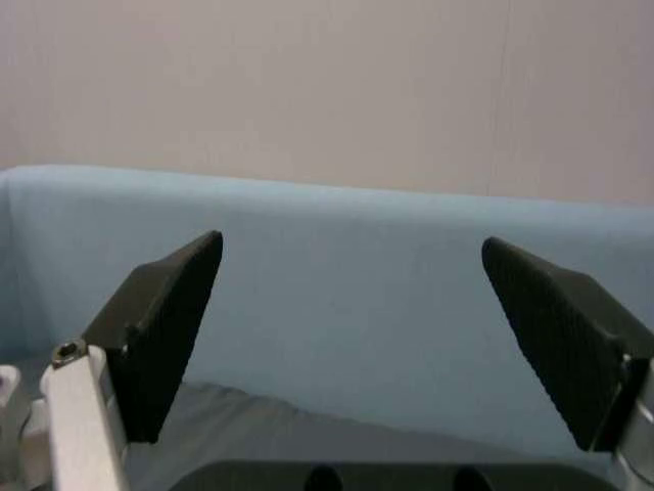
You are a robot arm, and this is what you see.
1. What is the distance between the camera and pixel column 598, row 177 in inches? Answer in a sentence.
The depth is 24.7 in.
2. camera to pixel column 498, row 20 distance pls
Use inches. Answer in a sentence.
I'd estimate 24.2 in.
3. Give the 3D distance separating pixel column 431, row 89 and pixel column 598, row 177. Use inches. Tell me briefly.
Estimated: 13.4 in.
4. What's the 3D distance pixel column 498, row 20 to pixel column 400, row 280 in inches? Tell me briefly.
About 16.1 in, straight-line.
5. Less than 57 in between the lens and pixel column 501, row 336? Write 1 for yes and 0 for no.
1
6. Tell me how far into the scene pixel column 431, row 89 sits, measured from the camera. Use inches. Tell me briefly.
26.0 in.
